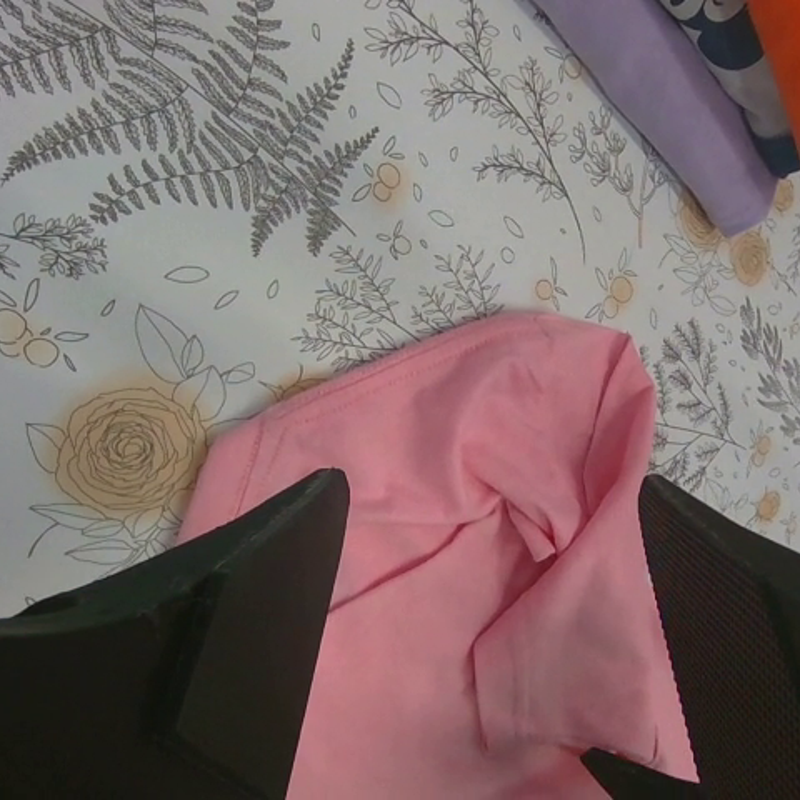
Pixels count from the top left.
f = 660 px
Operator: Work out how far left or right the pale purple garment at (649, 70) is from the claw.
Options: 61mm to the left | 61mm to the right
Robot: 61mm to the right
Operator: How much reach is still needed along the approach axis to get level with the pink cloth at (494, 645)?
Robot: 15mm
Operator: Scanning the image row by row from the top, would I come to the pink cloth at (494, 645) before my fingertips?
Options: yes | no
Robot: no
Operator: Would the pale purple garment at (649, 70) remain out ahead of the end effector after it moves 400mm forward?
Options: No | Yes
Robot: No
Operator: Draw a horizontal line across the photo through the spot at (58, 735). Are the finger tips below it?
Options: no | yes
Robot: no
